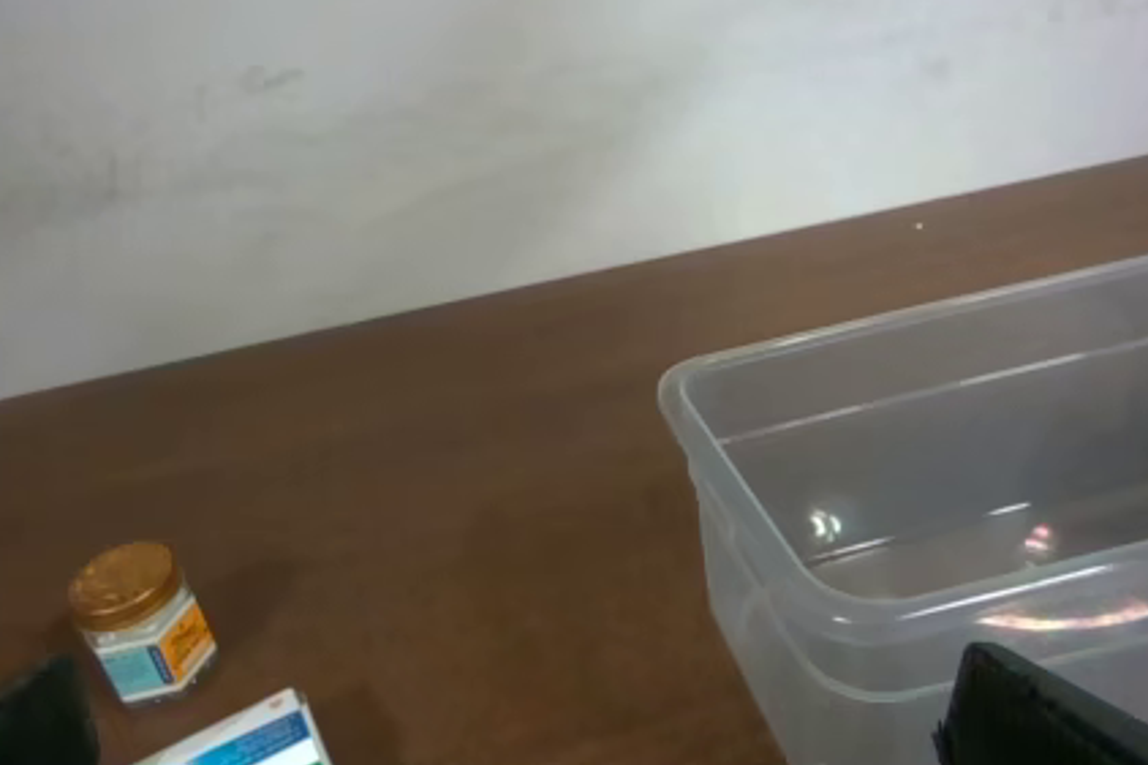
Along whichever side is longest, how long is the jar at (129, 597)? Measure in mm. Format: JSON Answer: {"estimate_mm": 58}
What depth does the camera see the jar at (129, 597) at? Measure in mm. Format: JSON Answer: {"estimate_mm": 314}
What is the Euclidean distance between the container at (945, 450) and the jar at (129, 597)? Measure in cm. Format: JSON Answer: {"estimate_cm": 30.6}
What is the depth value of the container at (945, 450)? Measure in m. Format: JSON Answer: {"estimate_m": 0.335}
